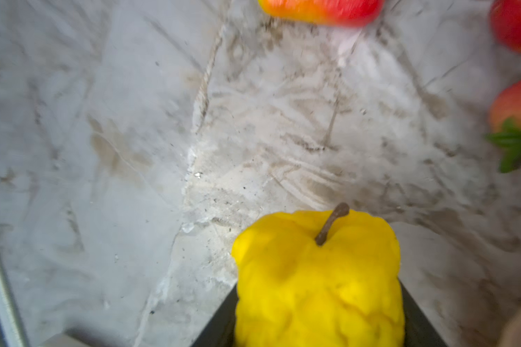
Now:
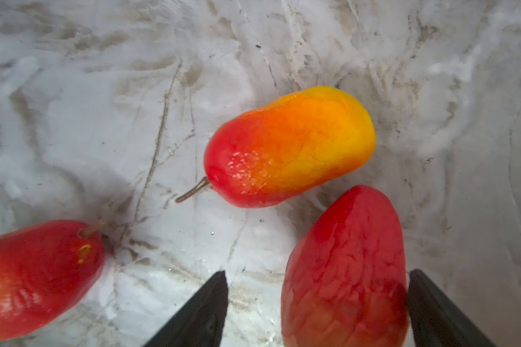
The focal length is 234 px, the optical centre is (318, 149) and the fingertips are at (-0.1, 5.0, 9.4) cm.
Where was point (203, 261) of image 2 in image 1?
[425, 67]
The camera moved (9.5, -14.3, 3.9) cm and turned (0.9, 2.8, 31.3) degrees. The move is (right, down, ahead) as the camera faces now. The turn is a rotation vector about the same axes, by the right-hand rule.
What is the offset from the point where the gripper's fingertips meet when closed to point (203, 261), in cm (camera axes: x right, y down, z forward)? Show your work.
In image 1: (425, 67)
Lens distortion: small
Without the rotation = (425, 67) rotated by (-0.9, -2.8, -31.3) degrees = (356, 33)
Disparity in y = 33 - 261 = -228 px
Pixels from centre = 33 - 149 = -116 px
Depth = (focal length * move down - pixels from centre * move ahead) / disparity = (234 * (-14.3) - (-116) * 3.9) / (-228) = (-3346.2 - (-452.4)) / (-228) = -2893.8 / (-228) = 12.7 cm
Right of the camera ~ -6.2 cm
Down from the camera ~ 5.7 cm
From the fingertips = (right, down, depth) - fingertips = (-6.2, 5.7, 12.7) - (-0.1, 5.0, 9.4) = (-6.1, 0.7, 3.3) cm
Would closing now pinch that exact spot? no
